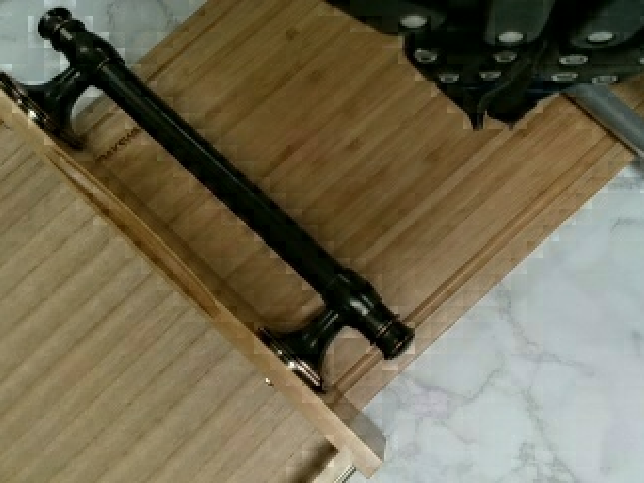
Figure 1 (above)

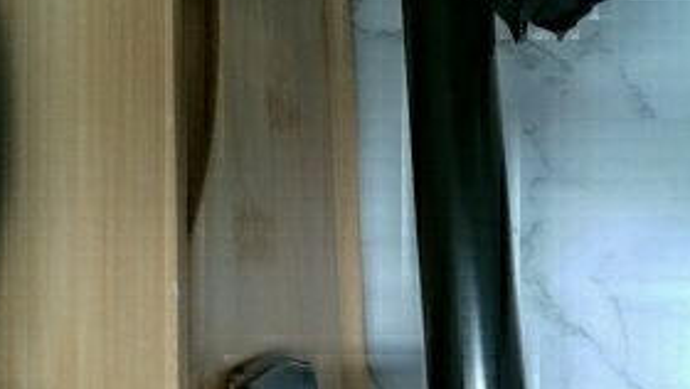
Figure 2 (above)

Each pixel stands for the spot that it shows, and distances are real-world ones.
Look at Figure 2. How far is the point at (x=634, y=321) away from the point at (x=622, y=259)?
Close to 1.8 cm.
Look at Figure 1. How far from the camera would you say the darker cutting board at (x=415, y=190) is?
43.6 cm or so.
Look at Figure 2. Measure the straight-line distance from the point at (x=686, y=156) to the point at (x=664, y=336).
Approximately 5.2 cm.
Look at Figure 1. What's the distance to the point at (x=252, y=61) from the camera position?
I'd say 46.5 cm.
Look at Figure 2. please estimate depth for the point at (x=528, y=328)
The camera is 22.5 cm from the point at (x=528, y=328).
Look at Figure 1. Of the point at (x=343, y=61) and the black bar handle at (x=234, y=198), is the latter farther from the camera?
no
